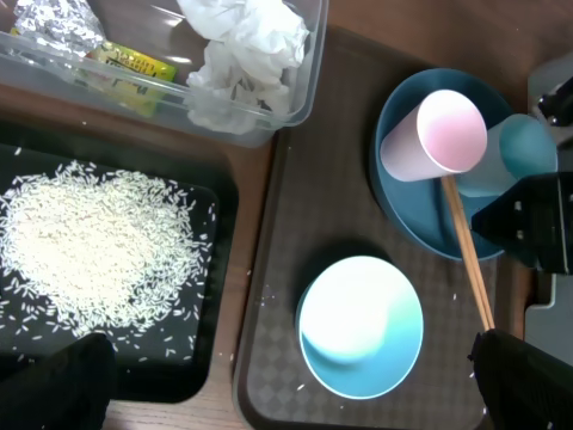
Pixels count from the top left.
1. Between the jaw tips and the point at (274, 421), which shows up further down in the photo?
the point at (274, 421)
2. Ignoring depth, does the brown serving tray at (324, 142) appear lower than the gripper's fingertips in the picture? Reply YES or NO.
NO
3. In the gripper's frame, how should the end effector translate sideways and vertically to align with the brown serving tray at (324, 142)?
3.3 cm to the right, 3.6 cm down
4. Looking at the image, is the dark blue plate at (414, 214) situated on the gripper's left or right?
right
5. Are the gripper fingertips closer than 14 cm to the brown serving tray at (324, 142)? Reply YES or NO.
NO
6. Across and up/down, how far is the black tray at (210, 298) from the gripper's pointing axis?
7.0 cm to the left, 14.1 cm down
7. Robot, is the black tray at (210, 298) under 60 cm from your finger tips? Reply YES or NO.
YES
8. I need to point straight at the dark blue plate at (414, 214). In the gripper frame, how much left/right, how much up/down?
13.2 cm to the right, 11.0 cm down
